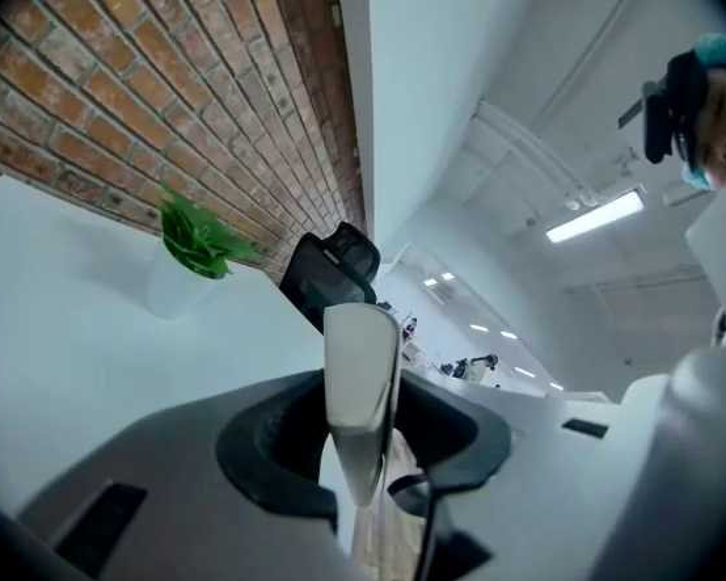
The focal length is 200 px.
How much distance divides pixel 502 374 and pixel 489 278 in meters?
3.506

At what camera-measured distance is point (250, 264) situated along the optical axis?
0.889m

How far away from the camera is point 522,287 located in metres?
2.837

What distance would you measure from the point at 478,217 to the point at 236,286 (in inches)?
138.39

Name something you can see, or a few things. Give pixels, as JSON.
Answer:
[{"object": "small pale pot", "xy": [169, 294]}]

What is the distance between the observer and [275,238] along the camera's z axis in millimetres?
908

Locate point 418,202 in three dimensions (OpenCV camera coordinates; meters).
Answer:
(0.758, -1.184, 2.461)

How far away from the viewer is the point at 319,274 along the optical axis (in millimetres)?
886

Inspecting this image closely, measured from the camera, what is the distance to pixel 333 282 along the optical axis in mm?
858

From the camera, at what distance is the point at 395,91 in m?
0.494

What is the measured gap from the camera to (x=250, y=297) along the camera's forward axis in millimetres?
513

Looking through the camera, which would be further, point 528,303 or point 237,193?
point 528,303

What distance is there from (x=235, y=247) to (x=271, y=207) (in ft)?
1.915

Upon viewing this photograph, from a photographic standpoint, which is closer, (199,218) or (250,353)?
(199,218)

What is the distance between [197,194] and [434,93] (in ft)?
3.591

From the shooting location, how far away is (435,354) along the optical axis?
4920 mm

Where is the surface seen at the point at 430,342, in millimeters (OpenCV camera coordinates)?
(1736, 1376, 4932)

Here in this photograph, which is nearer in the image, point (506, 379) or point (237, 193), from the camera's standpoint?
point (237, 193)
